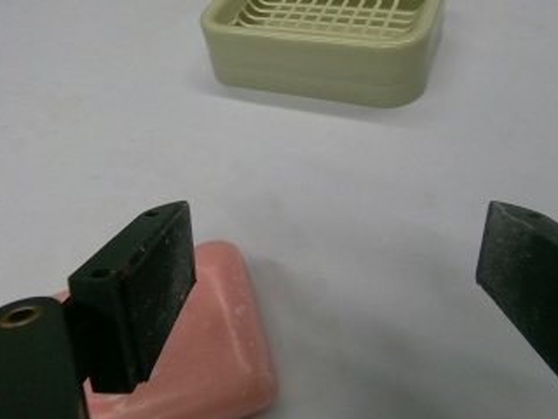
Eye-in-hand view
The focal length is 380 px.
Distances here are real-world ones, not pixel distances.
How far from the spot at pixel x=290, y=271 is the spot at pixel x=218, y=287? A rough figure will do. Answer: 35 mm
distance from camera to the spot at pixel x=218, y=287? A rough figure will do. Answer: 120 mm
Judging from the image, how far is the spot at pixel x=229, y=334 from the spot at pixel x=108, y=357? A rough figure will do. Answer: 50 mm
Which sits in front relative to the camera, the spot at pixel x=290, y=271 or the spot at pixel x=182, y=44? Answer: the spot at pixel x=290, y=271
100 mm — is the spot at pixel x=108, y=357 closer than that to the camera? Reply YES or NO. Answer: YES
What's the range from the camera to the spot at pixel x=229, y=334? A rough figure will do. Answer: 111 mm
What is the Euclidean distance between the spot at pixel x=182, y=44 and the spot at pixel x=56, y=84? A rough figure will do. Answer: 84 mm
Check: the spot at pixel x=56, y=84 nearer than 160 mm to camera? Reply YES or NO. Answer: NO
